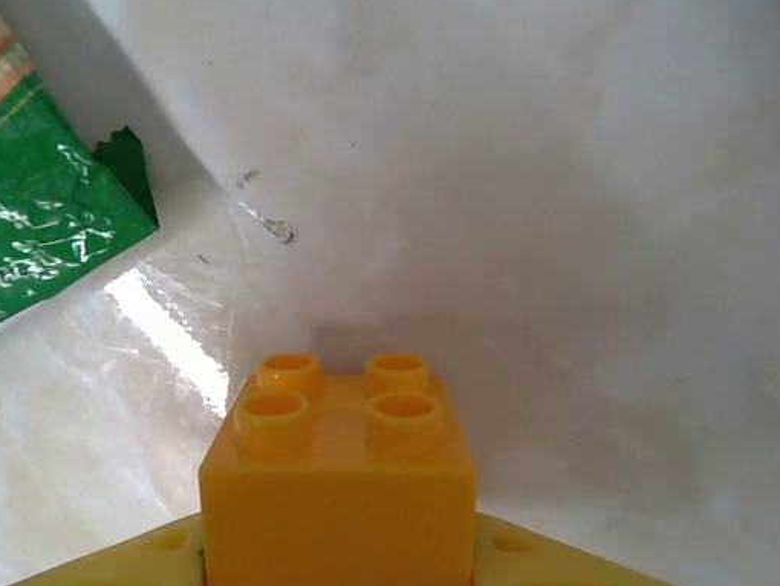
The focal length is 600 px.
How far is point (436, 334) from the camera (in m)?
0.098
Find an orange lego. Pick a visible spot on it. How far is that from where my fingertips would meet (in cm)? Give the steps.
Where the fingertips would meet: pixel (340, 546), depth ~ 9.3 cm
Orange lego: pixel (338, 479), depth ~ 6.8 cm
Ahead = object depth - fingertip depth = 6.8 - 9.3 = -2.5 cm
Right of the fingertips ~ 0.0 cm
Down from the fingertips ~ -1.7 cm
Distance = sqrt(ahead**2 + right**2 + down**2) = sqrt((-2.5)**2 + 0.0**2 + (-1.7)**2) = 3.0 cm
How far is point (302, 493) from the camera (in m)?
0.069
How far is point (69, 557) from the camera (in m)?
0.119
